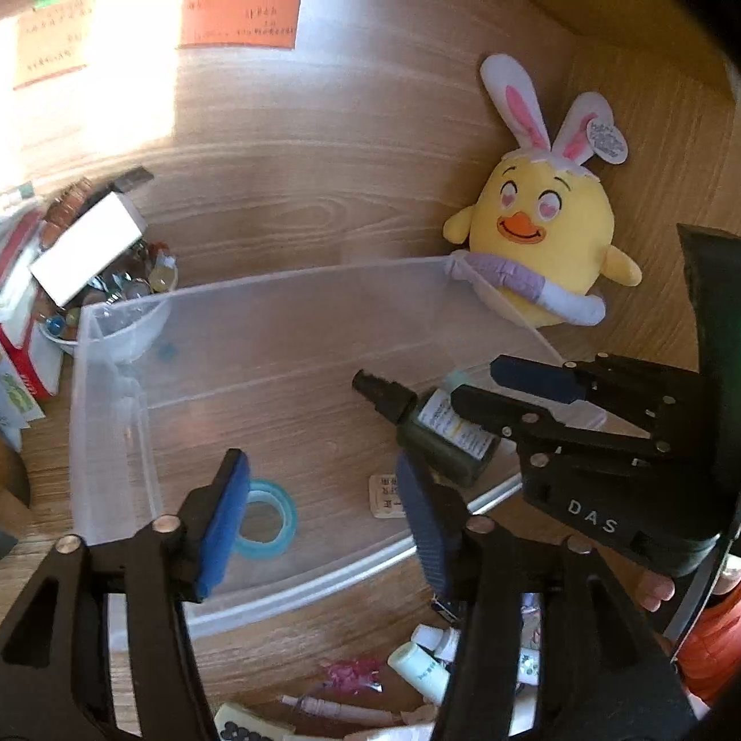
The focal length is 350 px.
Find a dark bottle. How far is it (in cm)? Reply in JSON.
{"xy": [455, 446], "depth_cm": 17.0}
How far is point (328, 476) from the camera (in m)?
0.19
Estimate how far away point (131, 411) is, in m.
0.19
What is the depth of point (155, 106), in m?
0.17
